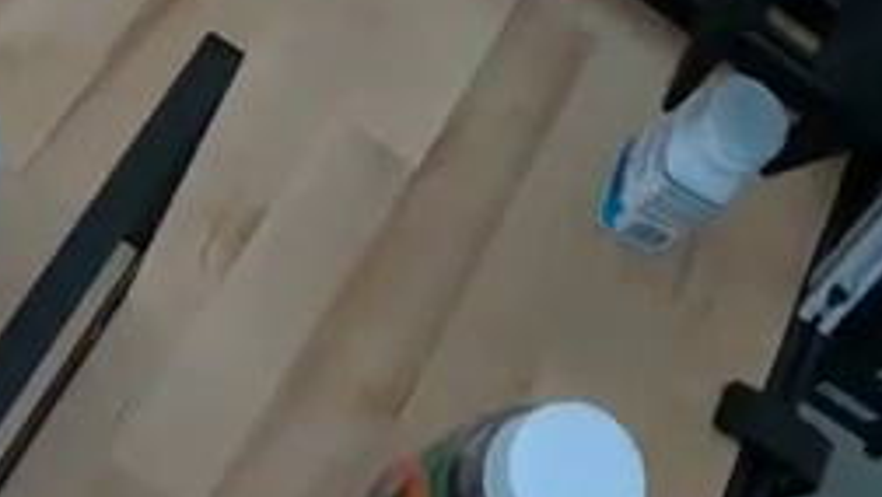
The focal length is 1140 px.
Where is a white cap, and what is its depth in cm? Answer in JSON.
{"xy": [565, 470], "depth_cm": 36.3}
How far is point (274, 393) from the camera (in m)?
0.465
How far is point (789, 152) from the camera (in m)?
0.479
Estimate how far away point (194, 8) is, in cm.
50.3
